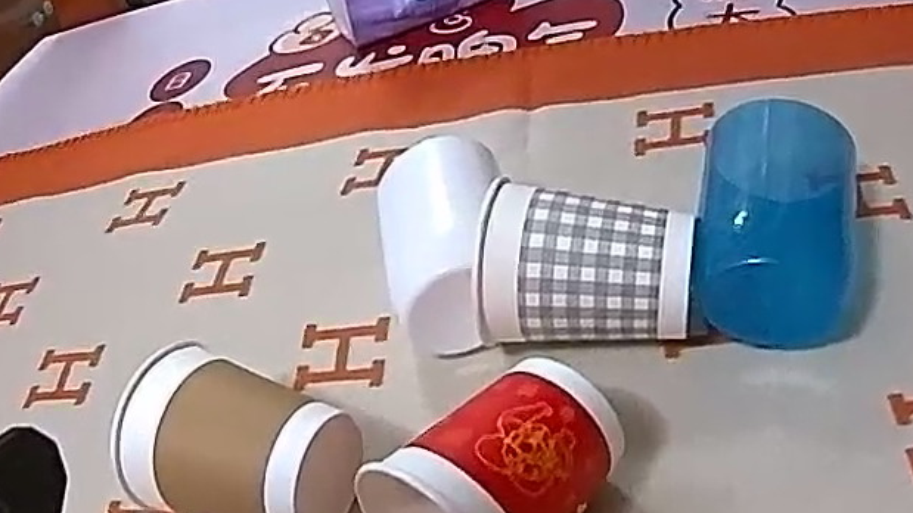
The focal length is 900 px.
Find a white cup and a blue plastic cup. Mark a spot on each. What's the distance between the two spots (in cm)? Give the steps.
White cup: at (432, 235), depth ≈ 38.4 cm
Blue plastic cup: at (776, 223), depth ≈ 35.0 cm
Offset in the image plane ≈ 14.0 cm
Depth offset = 38.4 - 35.0 = 3.4 cm
Straight-line distance = √(offset in the image plane² + depth offset²) = √(14.0² + 3.4²) = 14.4 cm
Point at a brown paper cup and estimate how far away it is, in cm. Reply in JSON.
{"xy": [241, 447], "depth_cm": 31.6}
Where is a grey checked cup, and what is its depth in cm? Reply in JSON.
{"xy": [592, 267], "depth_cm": 35.6}
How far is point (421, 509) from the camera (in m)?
0.283
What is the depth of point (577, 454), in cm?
30.3
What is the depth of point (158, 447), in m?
0.320
